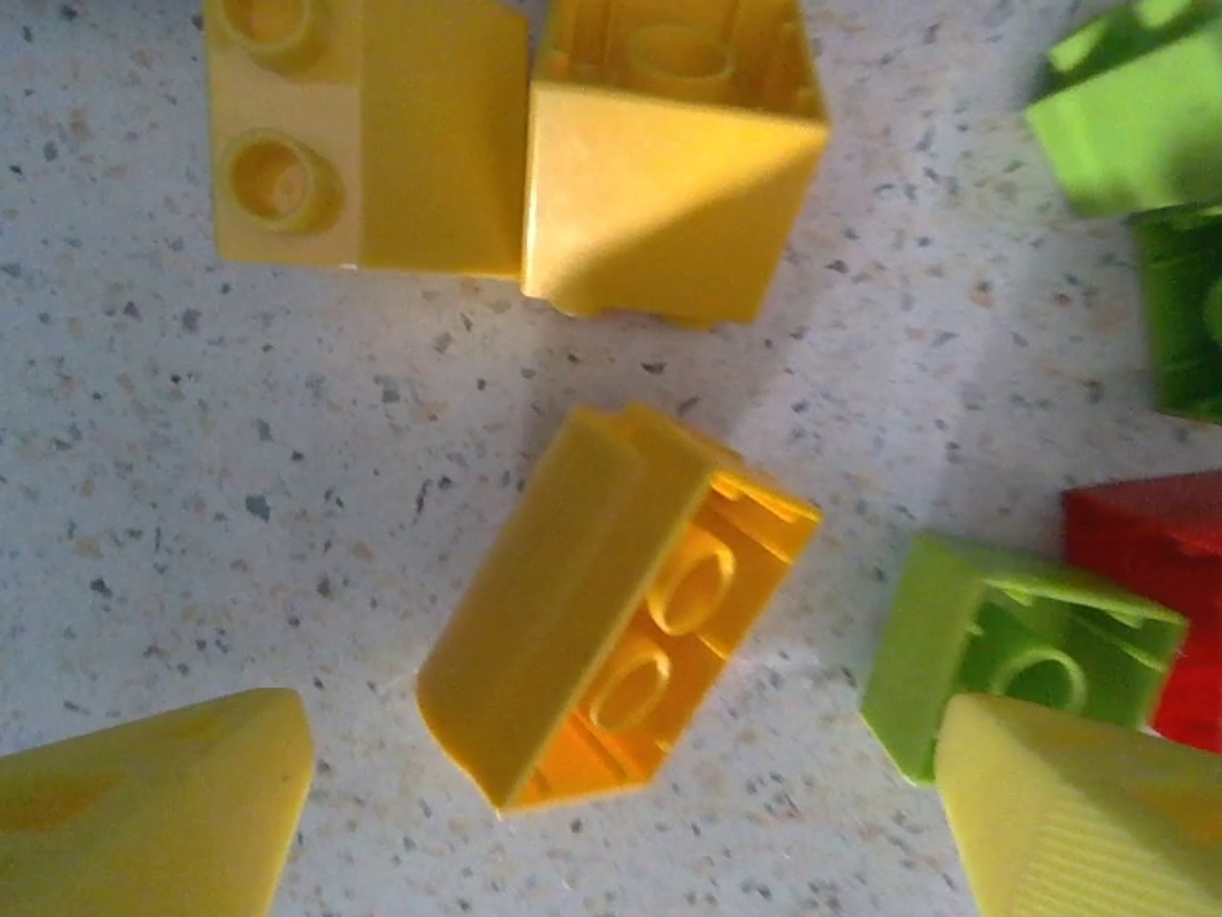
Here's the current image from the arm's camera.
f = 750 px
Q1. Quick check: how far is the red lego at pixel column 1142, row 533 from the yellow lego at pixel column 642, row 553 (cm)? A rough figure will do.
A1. Estimated: 8 centimetres.

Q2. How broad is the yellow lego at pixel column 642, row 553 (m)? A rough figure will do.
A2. Around 0.05 metres across.

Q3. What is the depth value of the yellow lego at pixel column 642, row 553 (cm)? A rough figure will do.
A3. The camera is 8 centimetres from the yellow lego at pixel column 642, row 553.

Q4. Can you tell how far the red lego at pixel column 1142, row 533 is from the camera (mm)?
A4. It's about 107 millimetres away.

